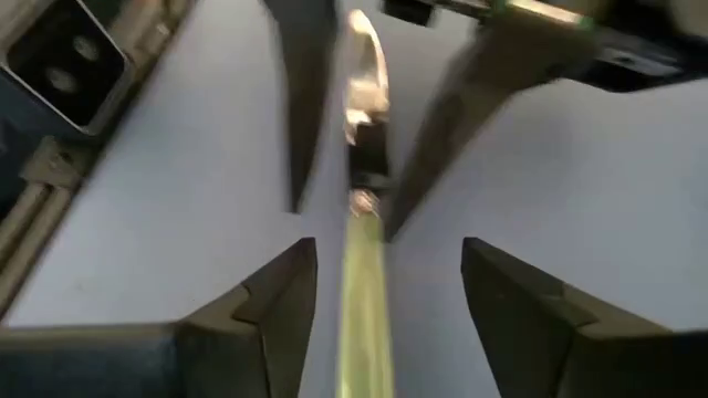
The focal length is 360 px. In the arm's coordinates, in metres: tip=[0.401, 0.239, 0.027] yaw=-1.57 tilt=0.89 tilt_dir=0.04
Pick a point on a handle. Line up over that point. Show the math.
Handle: at (365, 281)
Going straight down, the gripper lands at: (386, 285)
Gap right in the picture ≈ -0.007 m
Gap up in the picture ≈ 0.001 m
Picture right, in the arm's axes = (cos(yaw), sin(yaw)) = (cos(-1.57), sin(-1.57)) = (0.001, -1.000)
Picture up, in the arm's axes = (-sin(yaw), cos(yaw)) = (1.000, 0.001)
Move = gap right · picture right + gap up · picture up = -0.007 · (0.001, -1.000) + 0.001 · (1.000, 0.001) = (0.001, 0.007) m
New position = tip + move = (0.401, 0.239) + (0.001, 0.007) = (0.402, 0.246) m
Length of the move = √(0.001² + 0.007²) = 0.007 m
Lined up already (within 0.02 m)? 0.007 < 0.02, so yes
